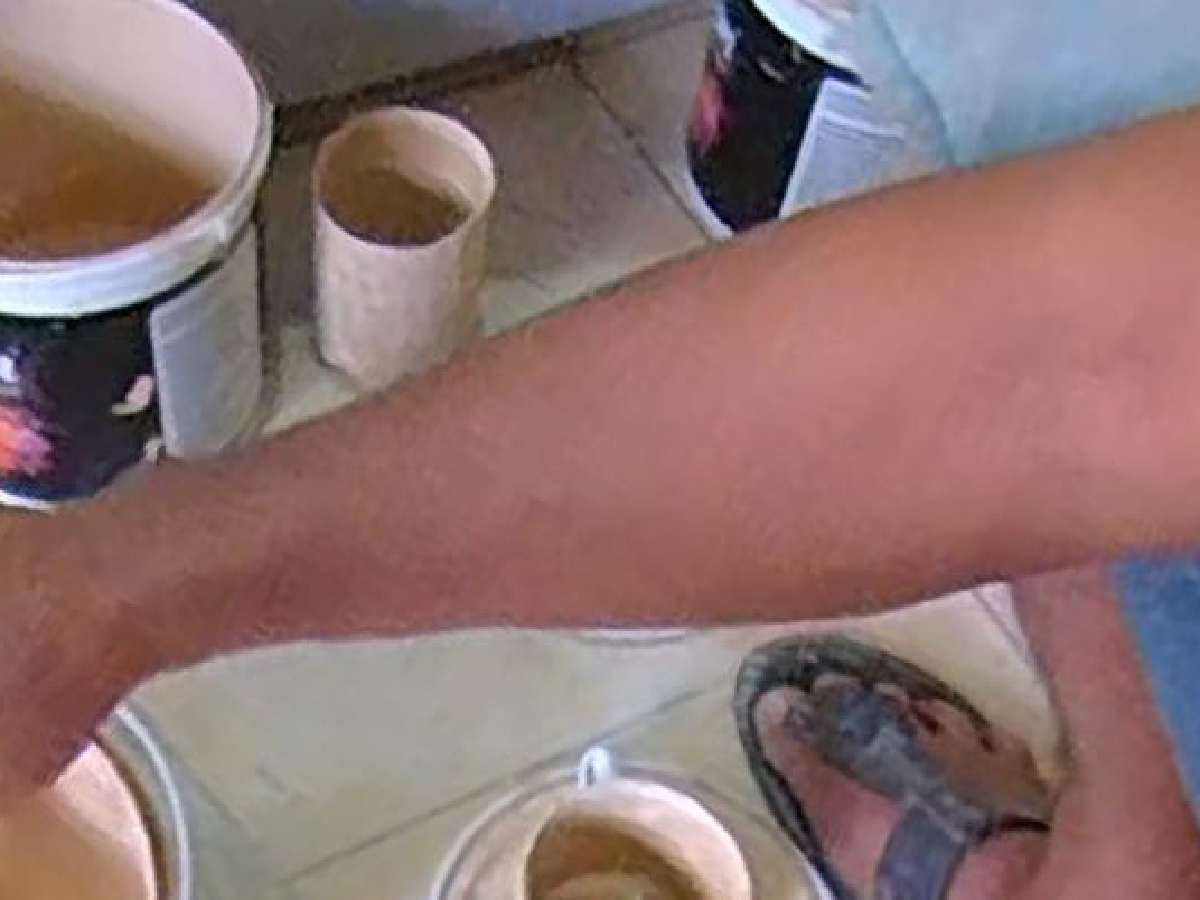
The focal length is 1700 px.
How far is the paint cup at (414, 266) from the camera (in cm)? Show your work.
Opposite edges: (386, 107), (391, 383)
Real size ≈ 13.6 cm
Size in the image = √((391 - 386)² + (383 - 107)²) = 276 px
Distance from the camera = focal length · real size / size in the image = 1700 · 13.6 / 276 = 83.8 cm
